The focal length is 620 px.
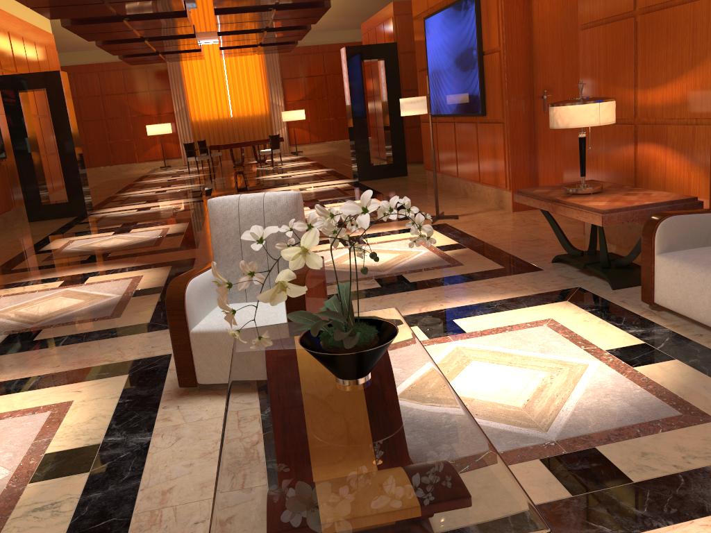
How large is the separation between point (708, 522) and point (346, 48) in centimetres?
1038

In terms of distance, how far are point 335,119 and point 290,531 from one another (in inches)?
875

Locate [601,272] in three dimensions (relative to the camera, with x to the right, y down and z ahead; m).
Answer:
(1.72, 0.21, 4.31)

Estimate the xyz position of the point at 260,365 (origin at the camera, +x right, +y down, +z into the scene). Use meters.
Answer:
(-0.35, 0.46, 2.28)

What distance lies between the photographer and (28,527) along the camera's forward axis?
227 centimetres

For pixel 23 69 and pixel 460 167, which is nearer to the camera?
pixel 460 167

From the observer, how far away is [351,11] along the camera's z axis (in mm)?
18245

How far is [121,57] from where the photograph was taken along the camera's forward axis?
53.6 ft

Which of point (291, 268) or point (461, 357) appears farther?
point (461, 357)

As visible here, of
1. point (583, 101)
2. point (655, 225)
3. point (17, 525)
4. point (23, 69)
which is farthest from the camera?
point (23, 69)

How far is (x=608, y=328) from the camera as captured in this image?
140 inches

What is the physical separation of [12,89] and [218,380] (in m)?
9.29

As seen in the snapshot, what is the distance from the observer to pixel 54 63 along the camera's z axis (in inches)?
571

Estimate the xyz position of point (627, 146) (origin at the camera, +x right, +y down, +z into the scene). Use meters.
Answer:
(2.17, -0.76, 4.91)

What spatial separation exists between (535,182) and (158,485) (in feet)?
19.2

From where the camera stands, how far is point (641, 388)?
2821 millimetres

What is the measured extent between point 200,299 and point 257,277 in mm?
1372

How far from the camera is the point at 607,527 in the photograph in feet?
6.45

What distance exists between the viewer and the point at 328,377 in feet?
6.95

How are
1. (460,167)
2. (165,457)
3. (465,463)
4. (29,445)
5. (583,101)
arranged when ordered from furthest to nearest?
1. (460,167)
2. (583,101)
3. (29,445)
4. (165,457)
5. (465,463)

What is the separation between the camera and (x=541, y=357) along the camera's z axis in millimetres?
3267

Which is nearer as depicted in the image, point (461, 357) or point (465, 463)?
point (465, 463)

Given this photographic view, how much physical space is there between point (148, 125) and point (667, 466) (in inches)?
817
